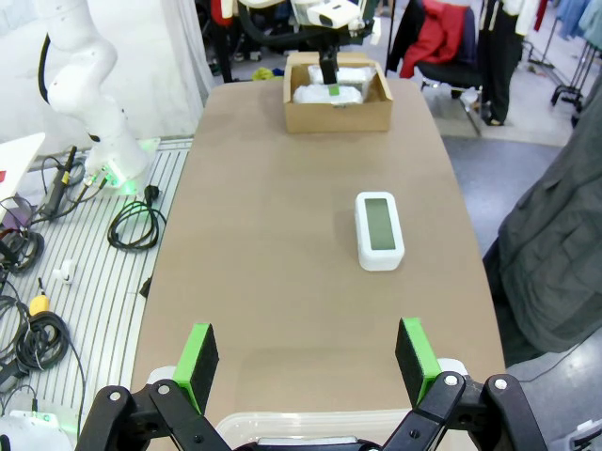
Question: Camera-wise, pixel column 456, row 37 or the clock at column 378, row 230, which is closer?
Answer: clock at column 378, row 230

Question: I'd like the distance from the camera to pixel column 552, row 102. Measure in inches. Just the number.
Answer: 92.7

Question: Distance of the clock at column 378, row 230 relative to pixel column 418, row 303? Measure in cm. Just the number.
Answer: 13.8

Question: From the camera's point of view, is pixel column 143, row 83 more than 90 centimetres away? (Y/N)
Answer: Y.

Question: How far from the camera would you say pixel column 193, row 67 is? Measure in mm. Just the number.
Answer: 1927

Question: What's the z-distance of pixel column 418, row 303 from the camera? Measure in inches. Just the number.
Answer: 20.8

